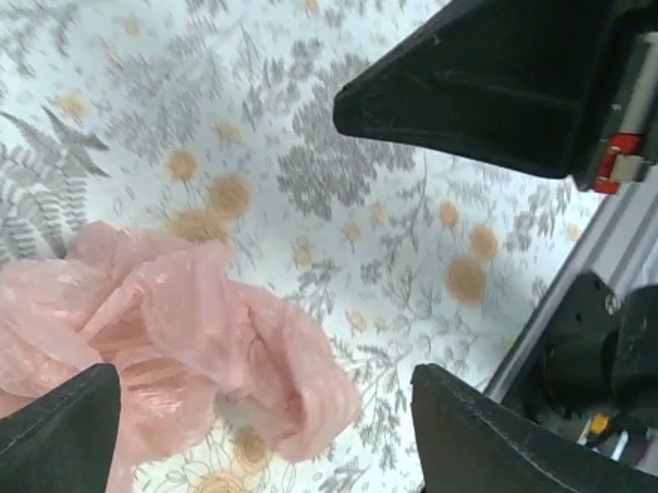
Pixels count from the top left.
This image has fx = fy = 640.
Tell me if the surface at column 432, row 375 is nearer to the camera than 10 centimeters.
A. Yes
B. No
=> B
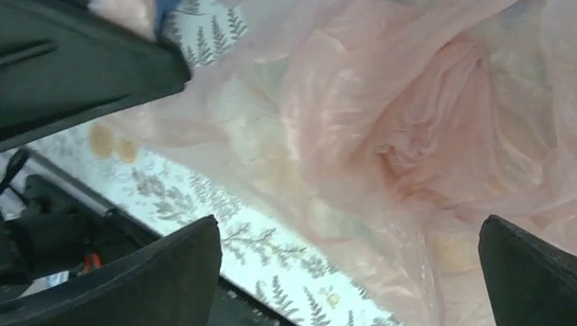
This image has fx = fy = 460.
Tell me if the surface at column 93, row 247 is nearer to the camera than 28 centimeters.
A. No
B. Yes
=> A
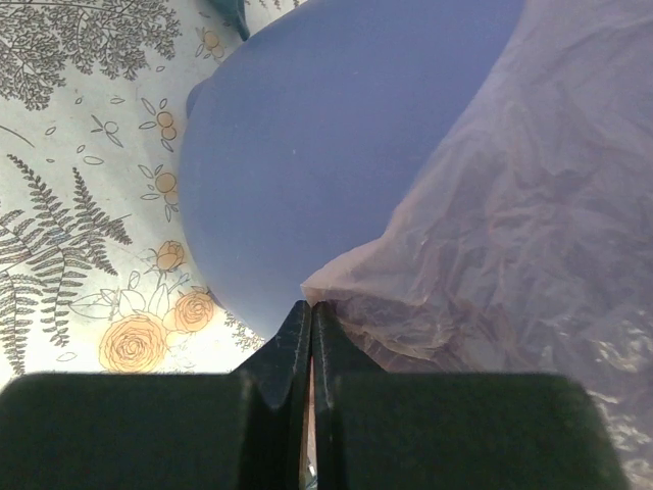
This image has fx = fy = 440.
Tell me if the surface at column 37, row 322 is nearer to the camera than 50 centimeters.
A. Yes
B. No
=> A
